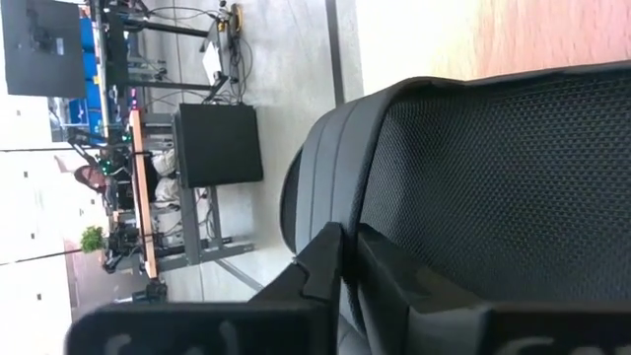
Is the textured footbed near (494, 177) at a distance of less than 11 centimetres from the tips of the gripper fingers? Yes
